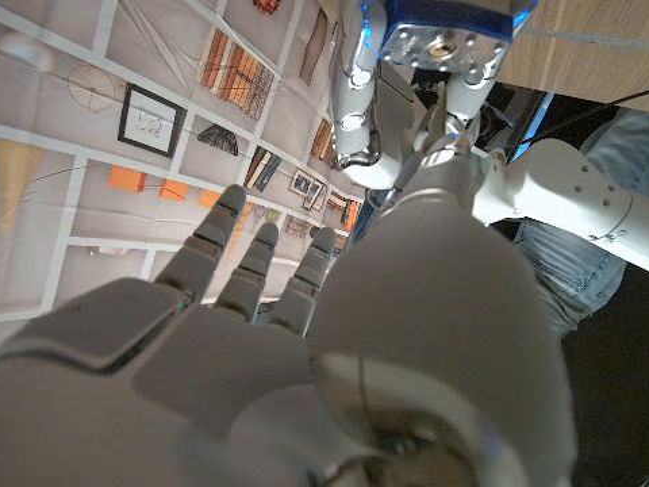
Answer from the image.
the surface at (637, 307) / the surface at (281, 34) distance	77 inches
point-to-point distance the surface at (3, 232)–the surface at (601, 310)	90 inches
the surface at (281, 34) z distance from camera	28 inches
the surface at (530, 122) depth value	68 inches
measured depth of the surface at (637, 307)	62 inches
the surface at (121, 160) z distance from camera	22 inches
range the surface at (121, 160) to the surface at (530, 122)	77 inches
